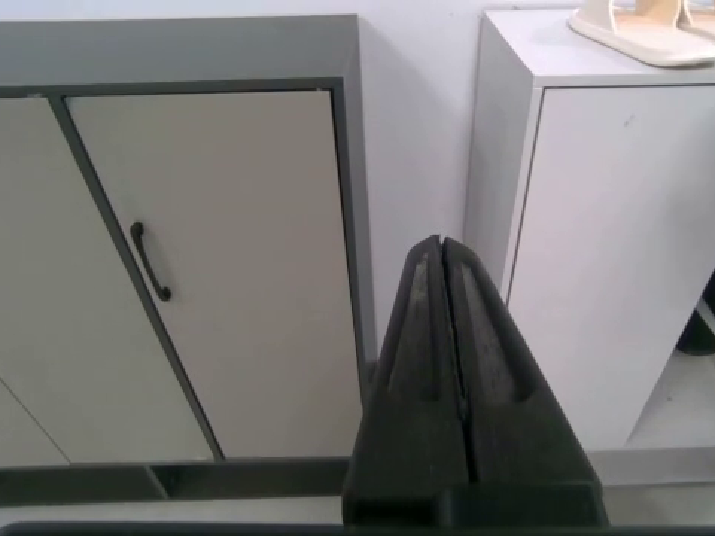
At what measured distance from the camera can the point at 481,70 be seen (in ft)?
2.021

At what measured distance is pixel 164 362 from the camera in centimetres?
64.7

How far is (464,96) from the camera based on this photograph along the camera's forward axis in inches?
26.58

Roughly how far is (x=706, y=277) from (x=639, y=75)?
10.91 inches

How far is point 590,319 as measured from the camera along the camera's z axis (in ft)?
1.893

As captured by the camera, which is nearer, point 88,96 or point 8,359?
point 88,96

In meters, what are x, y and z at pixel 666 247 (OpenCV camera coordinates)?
(0.333, -0.022, 0.507)

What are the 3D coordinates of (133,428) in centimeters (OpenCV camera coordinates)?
(-32.6, 23.4, 74.9)

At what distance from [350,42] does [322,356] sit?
364mm

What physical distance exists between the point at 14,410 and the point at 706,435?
1.059 metres

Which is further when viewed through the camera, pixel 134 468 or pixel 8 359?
pixel 134 468

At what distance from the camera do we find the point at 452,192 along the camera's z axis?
2.524 ft

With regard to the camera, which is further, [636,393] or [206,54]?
[636,393]

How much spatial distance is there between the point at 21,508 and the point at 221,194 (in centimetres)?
81.9

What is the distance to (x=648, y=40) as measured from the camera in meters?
0.437

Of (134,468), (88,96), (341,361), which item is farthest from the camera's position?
(134,468)

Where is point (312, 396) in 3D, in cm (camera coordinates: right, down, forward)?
(-6.2, 17.7, 68.4)

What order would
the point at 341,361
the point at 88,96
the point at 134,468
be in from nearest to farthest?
1. the point at 88,96
2. the point at 341,361
3. the point at 134,468

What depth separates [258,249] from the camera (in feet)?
1.721

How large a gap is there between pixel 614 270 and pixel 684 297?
0.109 meters

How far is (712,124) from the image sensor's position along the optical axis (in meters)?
0.418

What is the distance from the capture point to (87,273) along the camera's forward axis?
558mm

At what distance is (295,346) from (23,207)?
12.26 inches
